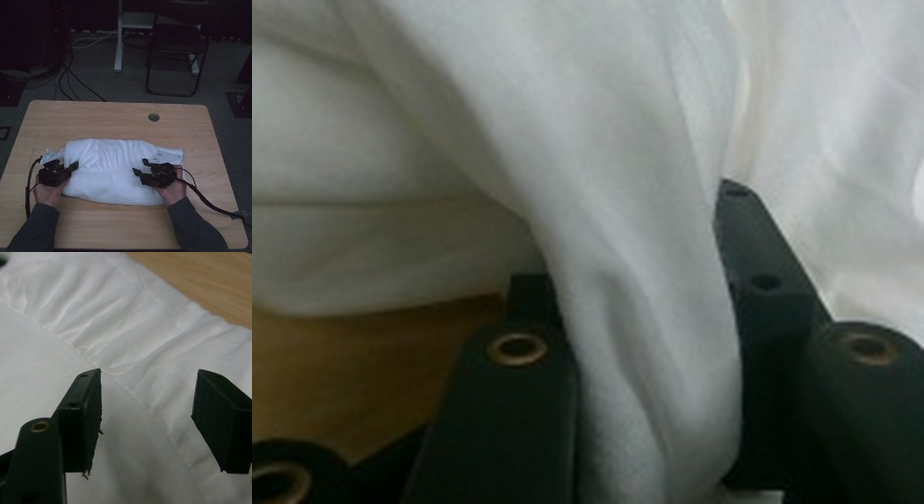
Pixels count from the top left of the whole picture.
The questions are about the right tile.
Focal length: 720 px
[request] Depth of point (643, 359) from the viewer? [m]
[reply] Maybe 0.079 metres.
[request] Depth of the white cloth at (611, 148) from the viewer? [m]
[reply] Maybe 0.083 metres.
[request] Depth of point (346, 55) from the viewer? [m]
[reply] Maybe 0.090 metres.
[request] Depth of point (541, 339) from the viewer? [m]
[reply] Maybe 0.076 metres.
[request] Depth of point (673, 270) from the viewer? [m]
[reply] Maybe 0.081 metres.
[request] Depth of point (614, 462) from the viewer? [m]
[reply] Maybe 0.078 metres.
